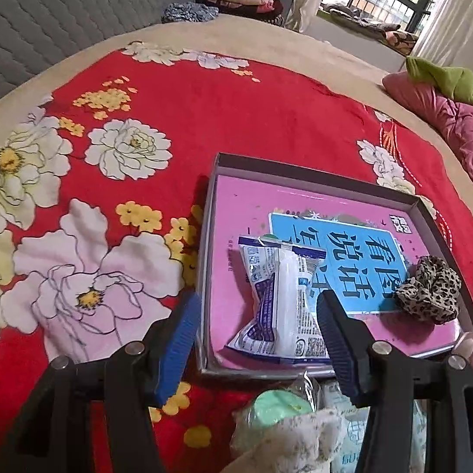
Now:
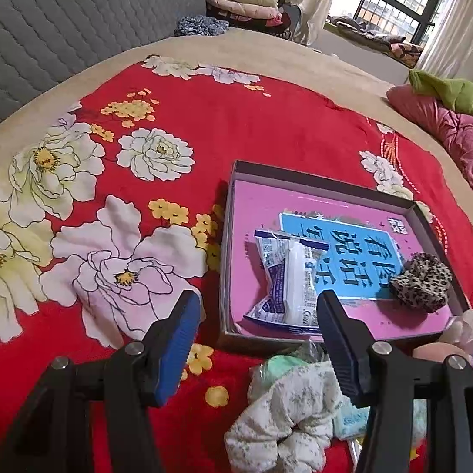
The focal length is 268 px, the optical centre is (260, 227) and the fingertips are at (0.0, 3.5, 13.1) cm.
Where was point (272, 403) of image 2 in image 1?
[259, 459]
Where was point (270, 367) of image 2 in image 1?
[258, 411]
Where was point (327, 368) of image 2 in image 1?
[324, 418]
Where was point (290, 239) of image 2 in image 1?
[280, 247]
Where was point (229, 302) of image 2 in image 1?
[208, 327]
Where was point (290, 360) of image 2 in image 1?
[282, 398]
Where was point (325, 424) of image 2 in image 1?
[322, 467]
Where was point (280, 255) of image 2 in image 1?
[269, 268]
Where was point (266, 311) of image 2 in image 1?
[252, 339]
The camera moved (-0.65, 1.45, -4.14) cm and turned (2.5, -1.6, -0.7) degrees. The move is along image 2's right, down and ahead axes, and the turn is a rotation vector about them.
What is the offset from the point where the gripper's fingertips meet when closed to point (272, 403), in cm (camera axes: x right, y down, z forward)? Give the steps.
In image 1: (259, 459)
Lens distortion: too large to triangulate
Depth ≈ 12.7 cm
Right of the camera ≈ 0.7 cm
Down from the camera ≈ 9.9 cm
From the fingertips = (right, down, depth) - fingertips = (0.7, 9.9, 12.7) - (0.0, 3.5, 13.1) = (0.7, 6.4, -0.4) cm
Between the fingers? no
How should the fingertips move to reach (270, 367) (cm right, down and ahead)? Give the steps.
In image 1: (258, 411)
Lens distortion: too large to triangulate
Depth ≈ 15.8 cm
Right of the camera ≈ 0.7 cm
Down from the camera ≈ 9.2 cm
From the fingertips = (right, down, depth) - fingertips = (0.7, 9.2, 15.8) - (0.0, 3.5, 13.1) = (0.7, 5.7, 2.7) cm
Between the fingers? no
